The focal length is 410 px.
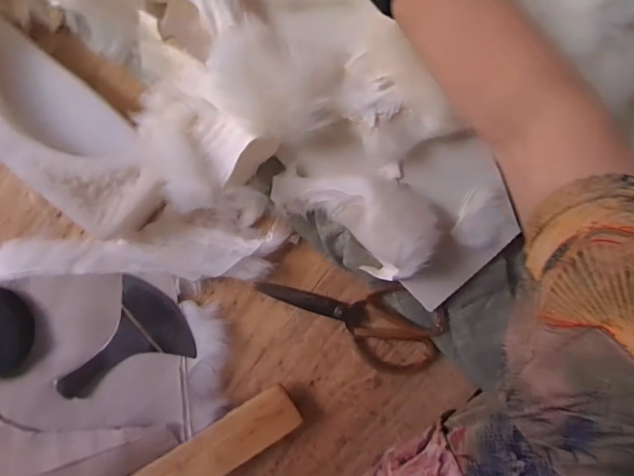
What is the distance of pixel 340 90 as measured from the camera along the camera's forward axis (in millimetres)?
371

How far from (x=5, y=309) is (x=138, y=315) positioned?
0.119 m

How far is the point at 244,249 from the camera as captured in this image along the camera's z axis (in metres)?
0.417

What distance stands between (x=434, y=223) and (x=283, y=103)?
17.3 centimetres

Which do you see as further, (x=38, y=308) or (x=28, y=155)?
(x=38, y=308)

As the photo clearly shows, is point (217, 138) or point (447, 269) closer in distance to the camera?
point (217, 138)

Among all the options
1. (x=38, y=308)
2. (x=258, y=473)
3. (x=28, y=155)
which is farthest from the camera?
(x=258, y=473)

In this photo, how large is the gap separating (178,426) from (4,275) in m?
0.222

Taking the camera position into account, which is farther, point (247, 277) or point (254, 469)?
point (254, 469)

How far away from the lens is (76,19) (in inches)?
15.52

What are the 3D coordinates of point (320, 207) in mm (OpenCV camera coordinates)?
(4, -31, 419)

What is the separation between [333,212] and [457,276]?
0.474ft

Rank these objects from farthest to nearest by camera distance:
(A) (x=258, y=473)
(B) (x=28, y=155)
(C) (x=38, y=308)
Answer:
(A) (x=258, y=473) > (C) (x=38, y=308) > (B) (x=28, y=155)

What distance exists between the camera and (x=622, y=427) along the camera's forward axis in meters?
0.165

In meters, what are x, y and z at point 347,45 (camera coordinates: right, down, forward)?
(0.028, -0.173, 0.372)

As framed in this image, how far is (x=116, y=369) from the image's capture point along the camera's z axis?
421 millimetres

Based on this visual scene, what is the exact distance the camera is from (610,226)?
0.609 feet

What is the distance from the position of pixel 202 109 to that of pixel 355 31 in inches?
6.16

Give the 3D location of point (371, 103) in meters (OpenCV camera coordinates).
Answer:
(0.049, -0.119, 0.365)

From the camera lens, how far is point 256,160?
1.355 ft

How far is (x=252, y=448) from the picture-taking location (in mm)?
430

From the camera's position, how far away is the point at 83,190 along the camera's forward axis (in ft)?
1.228

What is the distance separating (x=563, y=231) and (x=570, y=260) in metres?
0.015
